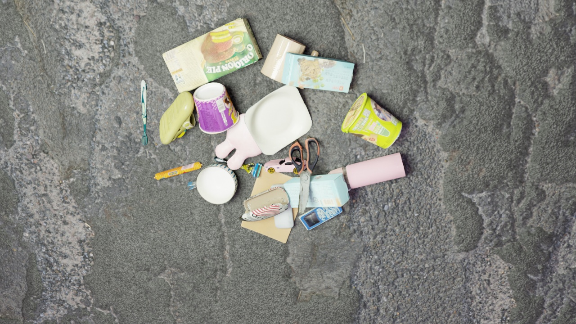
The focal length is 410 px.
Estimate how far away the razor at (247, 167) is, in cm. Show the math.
Edge pixels: (213, 159), (262, 166)
Real span across the view ≈ 14.0 cm
Span in the image = sqrt((262 - 213)^2 + (166 - 159)^2) = 49 px
Depth = focal length * real span / span in the image = 410 * 14.0 / 49 = 117.1 cm
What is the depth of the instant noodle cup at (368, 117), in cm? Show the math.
Edge pixels: (350, 108), (392, 143)
Real span across the view ≈ 14.0 cm
Span in the image = sqrt((392 - 350)^2 + (143 - 108)^2) = 55 px
Depth = focal length * real span / span in the image = 410 * 14.0 / 55 = 104.4 cm
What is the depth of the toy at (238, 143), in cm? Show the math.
Edge pixels: (246, 113), (233, 170)
Real span across the view ≈ 16.1 cm
Span in the image = sqrt((246 - 233)^2 + (170 - 113)^2) = 58 px
Depth = focal length * real span / span in the image = 410 * 16.1 / 58 = 113.8 cm
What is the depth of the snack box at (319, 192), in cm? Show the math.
Edge pixels: (287, 193), (347, 188)
Real span across the view ≈ 16.2 cm
Span in the image = sqrt((347 - 287)^2 + (193 - 188)^2) = 60 px
Depth = focal length * real span / span in the image = 410 * 16.2 / 60 = 110.7 cm
